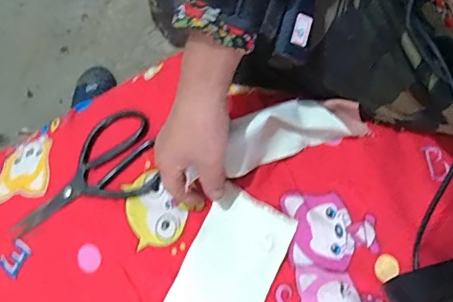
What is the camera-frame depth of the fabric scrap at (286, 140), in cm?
43.6
